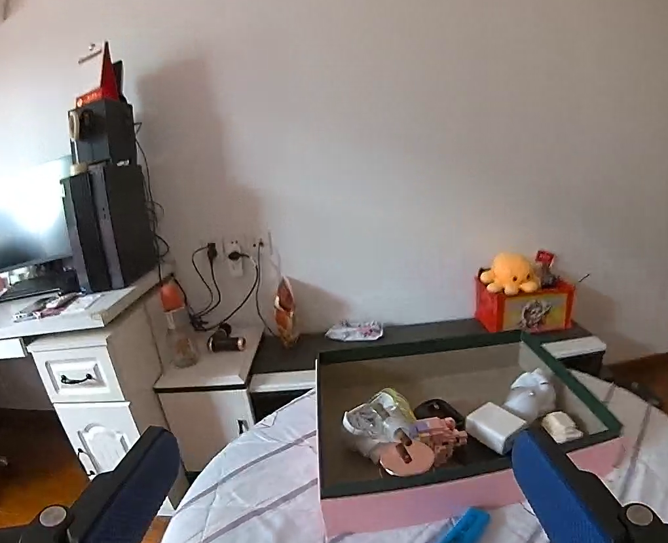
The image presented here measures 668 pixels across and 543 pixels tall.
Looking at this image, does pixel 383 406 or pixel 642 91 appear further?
pixel 642 91

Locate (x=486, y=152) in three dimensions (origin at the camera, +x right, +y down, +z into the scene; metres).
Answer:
(0.536, -0.432, 1.326)

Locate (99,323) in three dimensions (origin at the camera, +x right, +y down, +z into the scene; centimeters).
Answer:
(-58.0, 11.4, 87.0)

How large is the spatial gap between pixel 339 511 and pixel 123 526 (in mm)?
246

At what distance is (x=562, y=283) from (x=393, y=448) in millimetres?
1259

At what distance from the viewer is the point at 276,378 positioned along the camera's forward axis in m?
1.155

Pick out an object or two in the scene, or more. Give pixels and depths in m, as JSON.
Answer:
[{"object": "pink block toy", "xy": [434, 435], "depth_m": 0.325}, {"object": "white desk", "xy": [23, 327], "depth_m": 0.871}, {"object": "white figurine", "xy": [532, 392], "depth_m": 0.363}, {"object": "white charger", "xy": [495, 424], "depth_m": 0.336}, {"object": "pink box", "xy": [417, 507], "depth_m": 0.274}]

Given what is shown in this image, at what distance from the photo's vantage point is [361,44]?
1236 millimetres

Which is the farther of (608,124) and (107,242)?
(608,124)

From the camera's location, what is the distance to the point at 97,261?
1.040m

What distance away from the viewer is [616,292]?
4.778 feet

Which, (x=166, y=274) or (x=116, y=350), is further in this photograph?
(x=166, y=274)

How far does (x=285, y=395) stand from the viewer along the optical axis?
3.667 ft

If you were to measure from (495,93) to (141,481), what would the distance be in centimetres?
152.1

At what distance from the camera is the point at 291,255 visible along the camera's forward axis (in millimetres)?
1396

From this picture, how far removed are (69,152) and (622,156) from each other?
2217mm

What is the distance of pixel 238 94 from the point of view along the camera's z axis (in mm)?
1265

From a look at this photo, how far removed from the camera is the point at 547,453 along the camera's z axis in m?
0.083
